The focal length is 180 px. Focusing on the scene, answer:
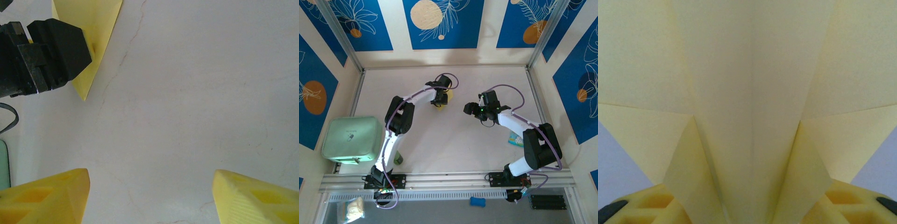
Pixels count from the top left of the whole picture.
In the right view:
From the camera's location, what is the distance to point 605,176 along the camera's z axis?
0.091 m

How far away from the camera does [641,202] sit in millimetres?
64

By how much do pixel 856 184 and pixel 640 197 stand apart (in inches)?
3.84

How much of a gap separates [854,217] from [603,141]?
11.4cm

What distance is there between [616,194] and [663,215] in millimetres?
56

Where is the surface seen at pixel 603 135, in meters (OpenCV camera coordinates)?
(-0.073, 0.012, 0.091)

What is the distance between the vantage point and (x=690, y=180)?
71mm

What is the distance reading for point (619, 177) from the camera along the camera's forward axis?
0.091 m

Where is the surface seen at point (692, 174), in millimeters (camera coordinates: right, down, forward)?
(-22, 25, 73)

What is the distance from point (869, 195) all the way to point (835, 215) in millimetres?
20

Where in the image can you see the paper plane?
(747, 117)

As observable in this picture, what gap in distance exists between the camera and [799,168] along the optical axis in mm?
77

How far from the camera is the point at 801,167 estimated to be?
76 mm

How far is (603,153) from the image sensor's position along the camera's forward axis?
0.300 feet

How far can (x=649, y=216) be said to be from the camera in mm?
58
